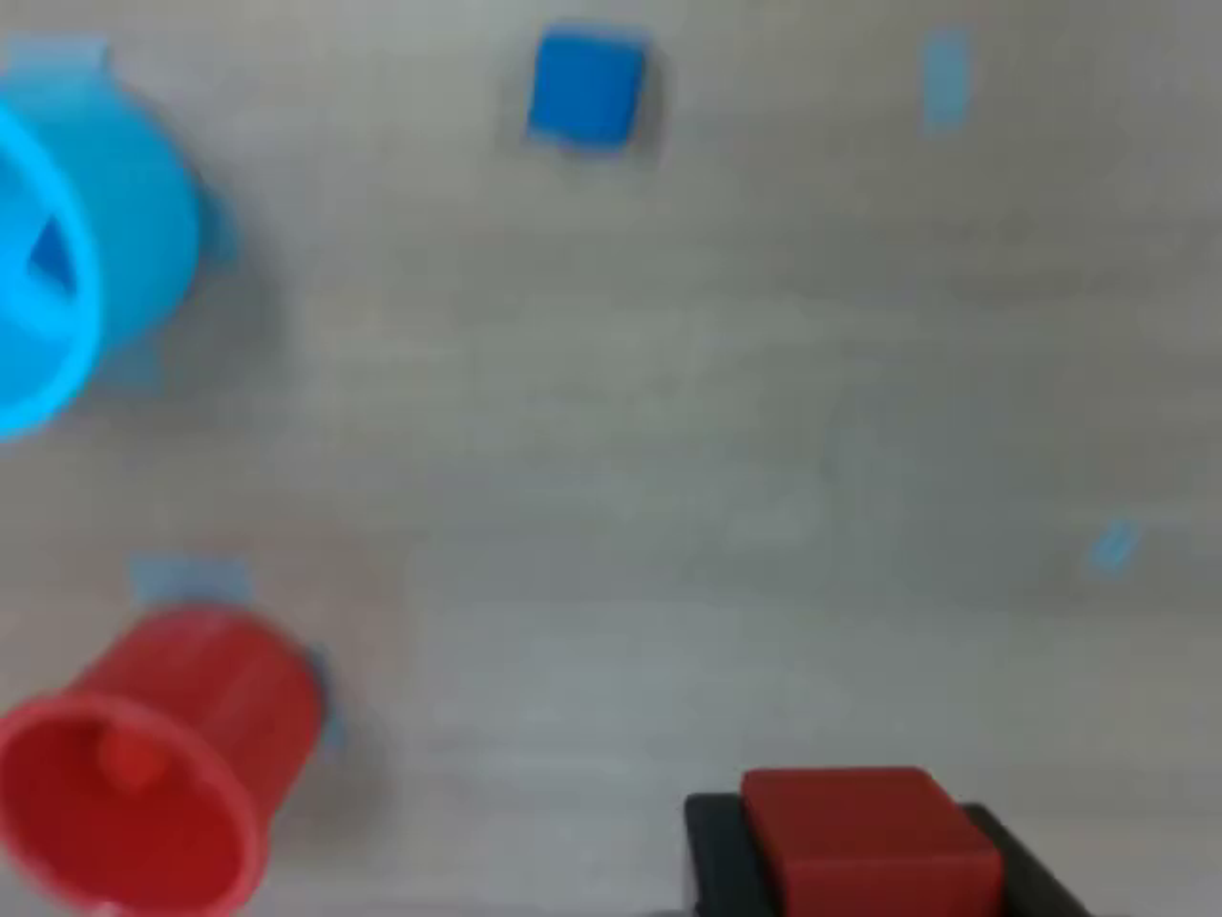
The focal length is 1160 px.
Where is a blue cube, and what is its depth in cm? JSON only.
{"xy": [587, 67], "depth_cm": 29.7}
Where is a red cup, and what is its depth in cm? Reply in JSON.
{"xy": [146, 778], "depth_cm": 42.8}
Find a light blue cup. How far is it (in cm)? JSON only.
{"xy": [100, 199], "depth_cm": 29.6}
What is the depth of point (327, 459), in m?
0.386
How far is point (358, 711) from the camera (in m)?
0.428
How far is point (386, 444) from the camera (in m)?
0.380
